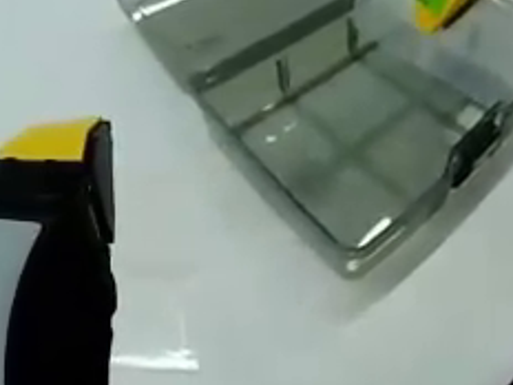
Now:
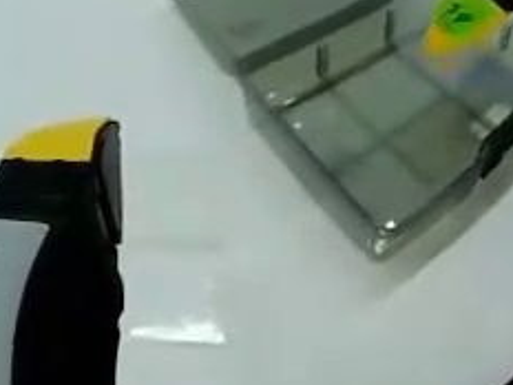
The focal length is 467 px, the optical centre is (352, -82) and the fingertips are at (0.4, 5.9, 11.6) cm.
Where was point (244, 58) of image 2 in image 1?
[202, 76]
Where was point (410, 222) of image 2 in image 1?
[382, 238]
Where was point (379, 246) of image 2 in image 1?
[351, 265]
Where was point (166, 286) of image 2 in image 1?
[138, 316]
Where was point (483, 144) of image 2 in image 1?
[452, 153]
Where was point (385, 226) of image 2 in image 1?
[356, 245]
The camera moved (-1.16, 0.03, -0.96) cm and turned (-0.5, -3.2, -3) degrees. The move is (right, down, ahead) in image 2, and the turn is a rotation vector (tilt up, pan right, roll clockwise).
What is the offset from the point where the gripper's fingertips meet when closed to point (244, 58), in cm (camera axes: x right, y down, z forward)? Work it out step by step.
Match in image 1: (202, 76)
Lens distortion: too large to triangulate
Depth by eye ~ 23.0 cm
Right of the camera ~ -5.6 cm
Down from the camera ~ 7.3 cm
From the fingertips = (right, down, depth) - fingertips = (-5.6, 7.3, 23.0) - (0.4, 5.9, 11.6) = (-6.0, 1.4, 11.4) cm
Would the fingertips close on that exact spot? no
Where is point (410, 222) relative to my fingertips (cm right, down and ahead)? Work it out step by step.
Match in image 1: (382, 238)
Lens distortion: too large to triangulate
Depth by eye ~ 15.3 cm
Right of the camera ~ 2.3 cm
Down from the camera ~ 11.8 cm
From the fingertips = (right, down, depth) - fingertips = (2.3, 11.8, 15.3) - (0.4, 5.9, 11.6) = (1.9, 5.9, 3.7) cm
Would the fingertips close on that exact spot? no
